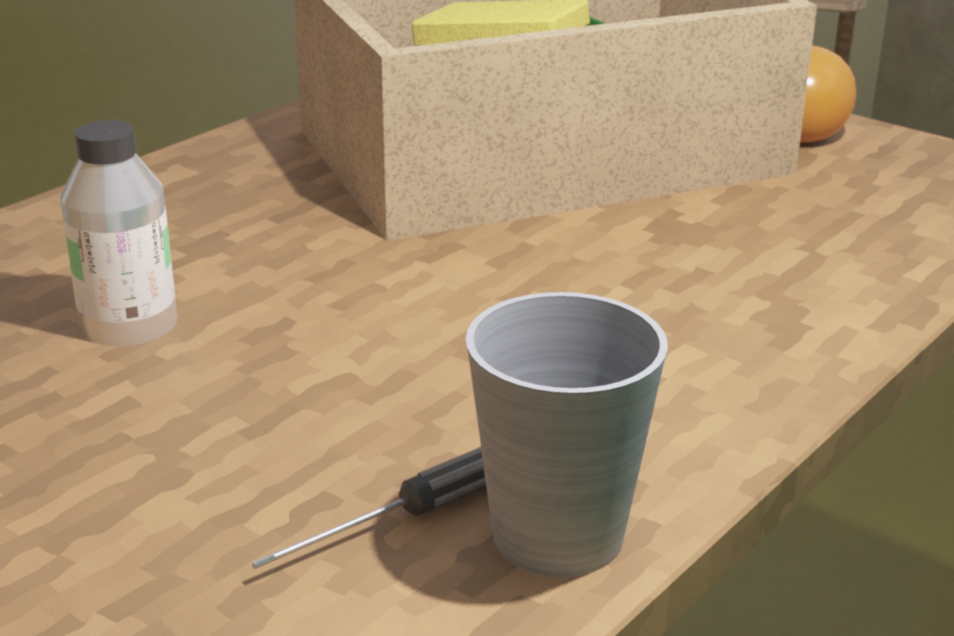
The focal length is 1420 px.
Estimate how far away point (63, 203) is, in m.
0.748
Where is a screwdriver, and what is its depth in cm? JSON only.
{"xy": [414, 496], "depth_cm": 63.5}
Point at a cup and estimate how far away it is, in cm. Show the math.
Location: (563, 435)
Opposite edges: (560, 293), (598, 570)
Apparent size = √((598 - 560)² + (570 - 293)²) = 280 px
Actual size ≈ 12.0 cm
Distance from the camera = focal length × actual size / apparent size = 1420 × 12.0 / 280 = 60.9 cm
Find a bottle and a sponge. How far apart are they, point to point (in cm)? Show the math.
Bottle: at (117, 240), depth ≈ 74.7 cm
Sponge: at (498, 19), depth ≈ 94.7 cm
Difference in the image plane ≈ 25.7 cm
Depth difference = 94.7 - 74.7 = 20.0 cm
Distance = √(difference in the image plane² + depth difference²) = √(25.7² + 20.0²) = 32.6 cm
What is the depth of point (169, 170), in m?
0.990
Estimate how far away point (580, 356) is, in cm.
62.7
